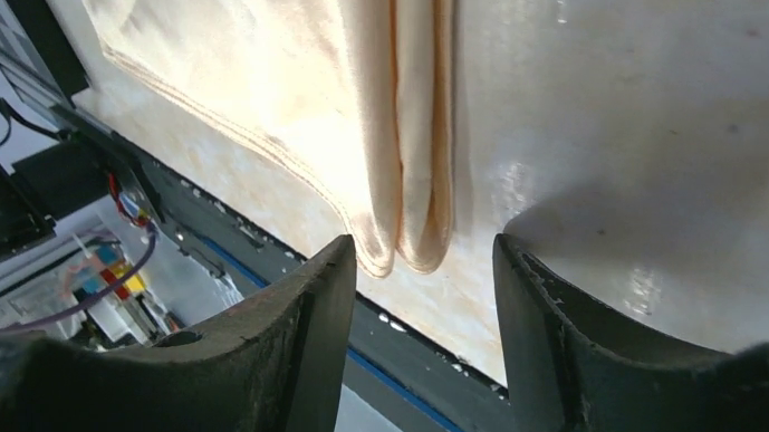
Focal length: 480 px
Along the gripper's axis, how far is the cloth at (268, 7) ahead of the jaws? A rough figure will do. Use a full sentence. Depth-wise, along the approach, the cloth at (268, 7) lies in front of the fingers by 2 inches.
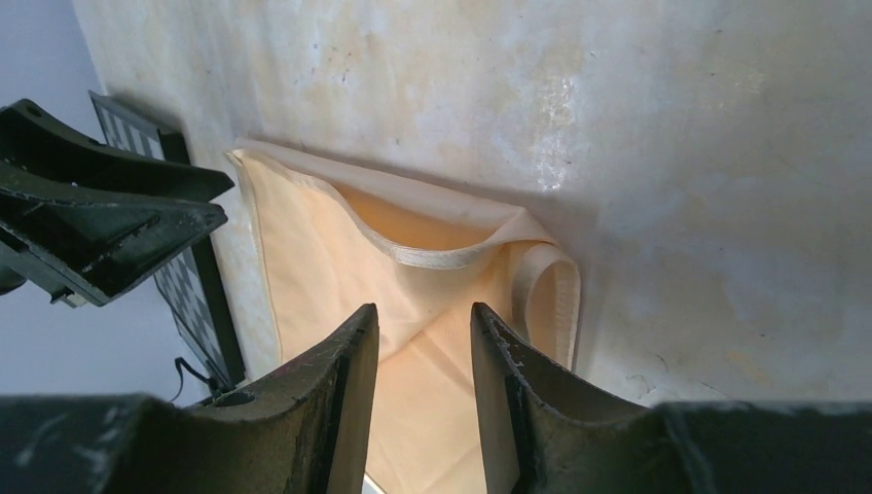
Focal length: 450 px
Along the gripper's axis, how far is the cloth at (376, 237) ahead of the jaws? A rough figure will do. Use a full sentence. Depth-wise, along the approach, the cloth at (376, 237) lies in front of the fingers by 1 inch.
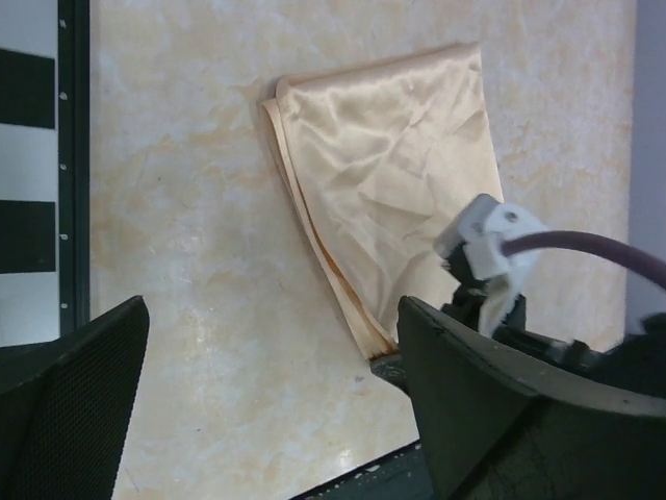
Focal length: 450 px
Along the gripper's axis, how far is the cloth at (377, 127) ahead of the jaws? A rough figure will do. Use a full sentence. Depth-wise, along the approach, the cloth at (377, 127) lies in front of the fingers by 9 inches.
